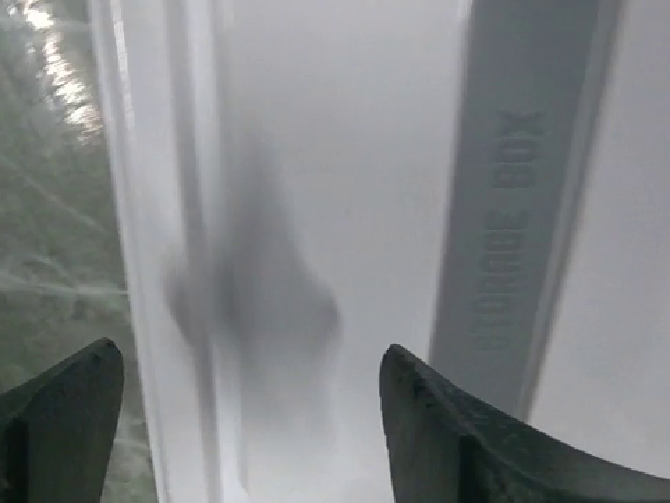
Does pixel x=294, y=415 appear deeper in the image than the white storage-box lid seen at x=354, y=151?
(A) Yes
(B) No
(A)
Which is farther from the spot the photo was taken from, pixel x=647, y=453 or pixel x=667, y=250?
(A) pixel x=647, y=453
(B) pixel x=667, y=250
(A)
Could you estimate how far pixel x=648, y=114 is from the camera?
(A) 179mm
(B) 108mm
(A)
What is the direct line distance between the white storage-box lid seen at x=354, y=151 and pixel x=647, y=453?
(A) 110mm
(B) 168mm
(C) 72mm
(B)
